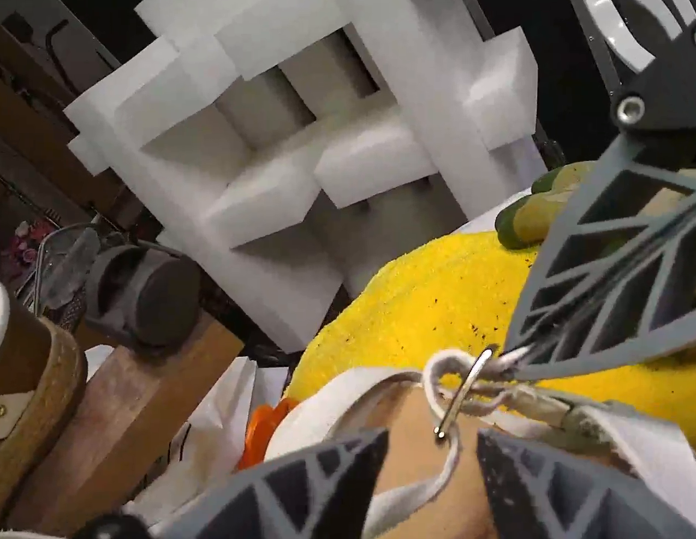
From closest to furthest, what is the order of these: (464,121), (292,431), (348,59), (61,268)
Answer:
(292,431), (464,121), (348,59), (61,268)

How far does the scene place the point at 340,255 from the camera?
1352 mm

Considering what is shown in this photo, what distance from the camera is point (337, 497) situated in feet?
0.305

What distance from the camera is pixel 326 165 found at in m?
0.935

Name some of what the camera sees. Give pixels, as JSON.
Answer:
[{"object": "ankle strap", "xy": [462, 393]}]

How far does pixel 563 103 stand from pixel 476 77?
13.31 inches

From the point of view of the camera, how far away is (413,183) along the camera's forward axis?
3.661 feet

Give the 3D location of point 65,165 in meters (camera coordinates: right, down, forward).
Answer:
(-1.243, -0.459, 2.374)

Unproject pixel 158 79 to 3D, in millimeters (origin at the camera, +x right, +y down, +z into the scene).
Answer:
(-325, -321, 919)

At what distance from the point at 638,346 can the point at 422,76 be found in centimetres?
70.7

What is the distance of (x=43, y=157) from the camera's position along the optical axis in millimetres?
2332

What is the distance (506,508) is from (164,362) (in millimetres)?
208

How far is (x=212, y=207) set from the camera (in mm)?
1113

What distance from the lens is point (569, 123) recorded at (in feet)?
3.542

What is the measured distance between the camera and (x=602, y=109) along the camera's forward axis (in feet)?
3.396

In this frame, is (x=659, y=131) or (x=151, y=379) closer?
(x=659, y=131)

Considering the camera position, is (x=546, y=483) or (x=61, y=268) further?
(x=61, y=268)

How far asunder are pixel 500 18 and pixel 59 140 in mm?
2164
